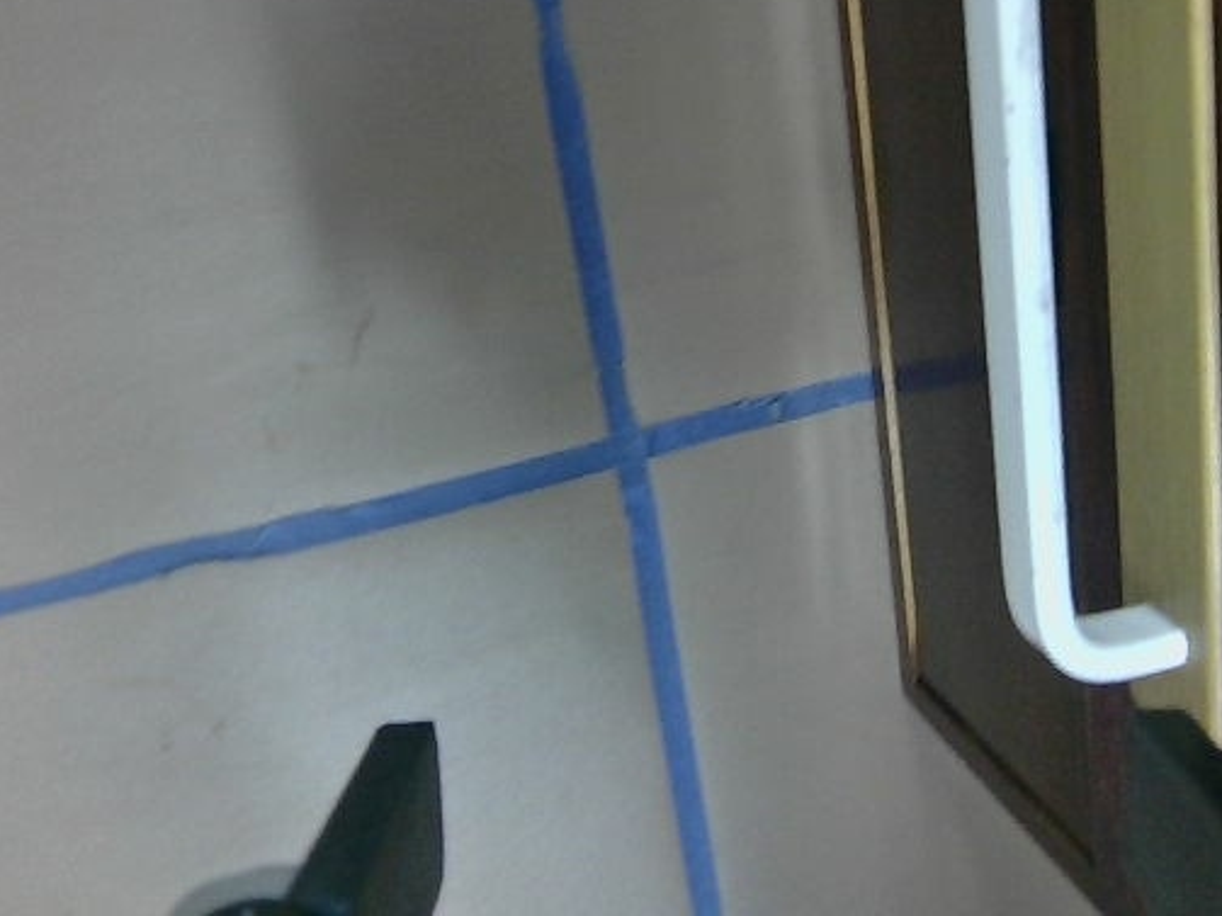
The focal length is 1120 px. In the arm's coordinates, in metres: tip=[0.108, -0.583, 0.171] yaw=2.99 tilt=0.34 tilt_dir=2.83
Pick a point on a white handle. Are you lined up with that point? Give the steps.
White handle: at (1009, 215)
Spot straight below the gripper: (530, 445)
Error right in the picture ≈ 0.066 m
Error up in the picture ≈ 0.071 m
Picture right, in the arm's axes = (cos(yaw), sin(yaw)) = (cos(2.99), sin(2.99)) = (-0.989, 0.151)
Picture up, in the arm's axes = (-sin(yaw), cos(yaw)) = (-0.151, -0.989)
Move = error right × picture right + error up × picture up = 0.066 × (-0.989, 0.151) + 0.071 × (-0.151, -0.989) = (-0.076, -0.060) m
Goal = tip + move = (0.108, -0.583) + (-0.076, -0.060) = (0.032, -0.643) m
Length of the move = √((-0.076)² + (-0.060)²) = 0.097 m
Lined up (within 0.02 m)? 0.097 ≥ 0.02, so no
